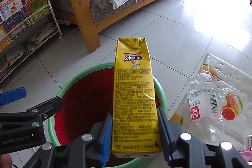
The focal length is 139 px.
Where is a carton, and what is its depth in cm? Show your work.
Pixel: (134, 97)
Endpoints: (113, 96), (155, 97)
Size in pixels = √((155 − 113)² + (97 − 96)²) = 42 px
True size ≈ 3.5 cm
Depth = focal length × true size ÷ size in pixels = 139 × 3.5 ÷ 42 = 11.6 cm
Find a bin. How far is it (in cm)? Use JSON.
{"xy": [85, 107], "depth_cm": 36.2}
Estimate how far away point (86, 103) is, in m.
0.362
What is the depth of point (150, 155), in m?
0.093
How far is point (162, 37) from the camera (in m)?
1.143
